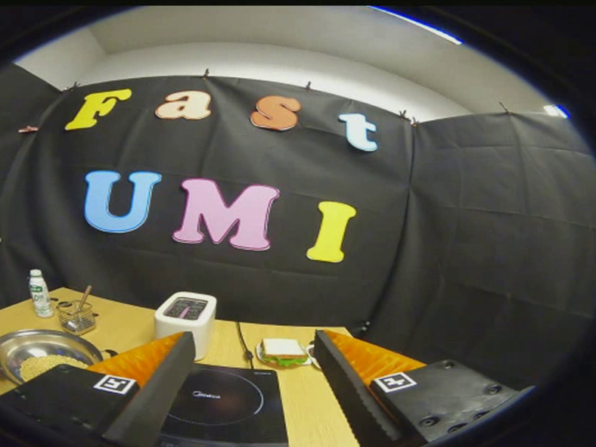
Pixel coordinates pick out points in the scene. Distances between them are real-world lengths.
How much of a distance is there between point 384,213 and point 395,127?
1.810 ft

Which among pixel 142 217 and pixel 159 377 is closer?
pixel 159 377

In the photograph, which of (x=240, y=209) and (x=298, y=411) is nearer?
(x=298, y=411)

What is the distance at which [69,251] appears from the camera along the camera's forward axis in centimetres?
59.3

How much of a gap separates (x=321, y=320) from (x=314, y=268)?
0.260 metres

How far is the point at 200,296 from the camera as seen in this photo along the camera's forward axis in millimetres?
565

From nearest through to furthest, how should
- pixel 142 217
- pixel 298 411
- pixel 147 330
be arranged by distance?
pixel 298 411, pixel 147 330, pixel 142 217

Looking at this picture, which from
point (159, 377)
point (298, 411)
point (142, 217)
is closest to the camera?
point (159, 377)

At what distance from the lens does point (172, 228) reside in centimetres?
74.2

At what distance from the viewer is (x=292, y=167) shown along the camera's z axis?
84.7 cm

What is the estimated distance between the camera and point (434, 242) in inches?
33.40

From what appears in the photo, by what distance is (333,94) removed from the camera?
0.913m

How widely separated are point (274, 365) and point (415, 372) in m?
0.512

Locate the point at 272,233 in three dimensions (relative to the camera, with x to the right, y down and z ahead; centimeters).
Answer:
(-9.0, 4.0, 82.1)

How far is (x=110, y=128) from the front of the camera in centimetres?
64.3

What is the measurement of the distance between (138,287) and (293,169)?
79.5cm

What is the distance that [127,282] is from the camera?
683 mm

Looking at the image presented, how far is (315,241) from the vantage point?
2.830ft

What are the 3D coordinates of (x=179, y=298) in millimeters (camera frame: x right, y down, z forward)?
(-315, 225, 527)

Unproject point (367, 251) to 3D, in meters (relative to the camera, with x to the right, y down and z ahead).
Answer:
(0.294, 0.122, 0.923)

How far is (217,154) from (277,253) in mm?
478

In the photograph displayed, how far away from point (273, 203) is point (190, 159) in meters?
0.369

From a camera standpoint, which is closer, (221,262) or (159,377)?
(159,377)
